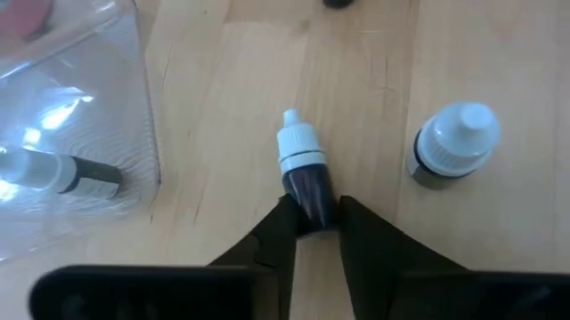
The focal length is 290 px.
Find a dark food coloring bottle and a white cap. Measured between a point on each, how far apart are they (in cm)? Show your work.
Dark food coloring bottle: pixel (307, 185), depth ≈ 10.0 cm
White cap: pixel (301, 154), depth ≈ 10.4 cm
Offset in the image plane ≈ 1.1 cm
Depth offset = 10.4 − 10.0 = 0.4 cm
Straight-line distance = √(offset in the image plane² + depth offset²) = √(1.1² + 0.4²) = 1.2 cm
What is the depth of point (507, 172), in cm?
9.6
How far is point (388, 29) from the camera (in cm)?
11.8
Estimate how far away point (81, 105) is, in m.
0.159
